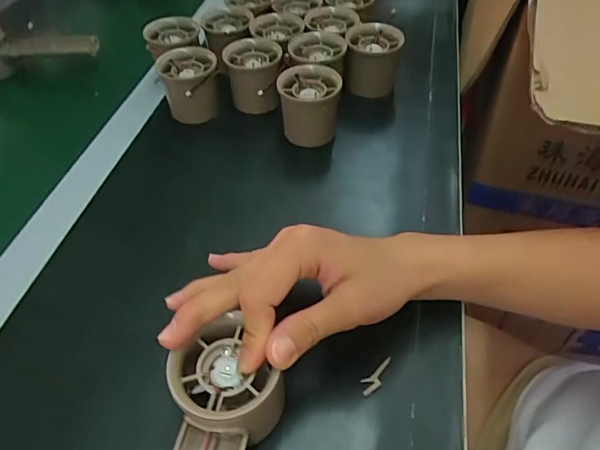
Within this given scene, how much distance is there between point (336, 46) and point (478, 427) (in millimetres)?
397

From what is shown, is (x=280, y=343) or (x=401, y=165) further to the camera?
(x=401, y=165)

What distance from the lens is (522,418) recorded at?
1.318 feet

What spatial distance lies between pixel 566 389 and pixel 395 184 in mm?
242

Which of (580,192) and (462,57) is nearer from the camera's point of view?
(580,192)

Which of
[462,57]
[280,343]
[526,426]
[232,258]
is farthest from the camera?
[462,57]

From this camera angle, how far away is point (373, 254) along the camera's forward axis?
0.26 meters

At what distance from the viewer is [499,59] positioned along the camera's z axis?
0.43 metres

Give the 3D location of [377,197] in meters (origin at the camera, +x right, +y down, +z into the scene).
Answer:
(0.067, -0.023, 0.393)

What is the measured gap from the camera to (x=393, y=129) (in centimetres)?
43.2

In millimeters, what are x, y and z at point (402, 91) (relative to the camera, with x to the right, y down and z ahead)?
(111, -145, 494)

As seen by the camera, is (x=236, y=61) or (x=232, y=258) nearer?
(x=232, y=258)

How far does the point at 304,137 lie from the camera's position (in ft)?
1.38

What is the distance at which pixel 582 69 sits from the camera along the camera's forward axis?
0.45m

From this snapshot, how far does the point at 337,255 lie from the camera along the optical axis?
0.24 m

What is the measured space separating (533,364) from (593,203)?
0.19 m

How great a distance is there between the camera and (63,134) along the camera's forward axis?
0.59 meters

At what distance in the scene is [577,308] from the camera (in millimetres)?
288

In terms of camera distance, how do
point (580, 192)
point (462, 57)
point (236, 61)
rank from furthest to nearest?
1. point (462, 57)
2. point (580, 192)
3. point (236, 61)

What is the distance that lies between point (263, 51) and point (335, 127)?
0.11 metres

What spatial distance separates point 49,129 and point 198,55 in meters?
0.27

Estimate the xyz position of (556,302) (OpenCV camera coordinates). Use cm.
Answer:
(16.2, 4.9, 28.7)

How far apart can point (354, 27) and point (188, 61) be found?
6.64 inches
